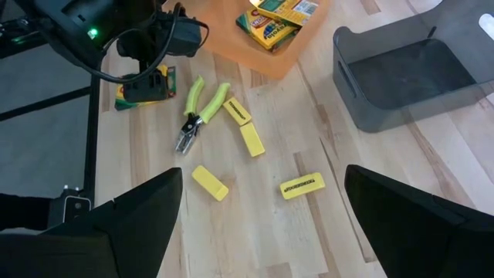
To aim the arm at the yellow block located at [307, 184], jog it 70 mm to the right and 118 mm down.
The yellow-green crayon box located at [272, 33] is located 383 mm from the end effector's fingertips.
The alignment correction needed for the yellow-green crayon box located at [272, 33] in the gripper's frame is 33 mm to the right and 73 mm up.
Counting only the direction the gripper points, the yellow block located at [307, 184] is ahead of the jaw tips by 194 mm.
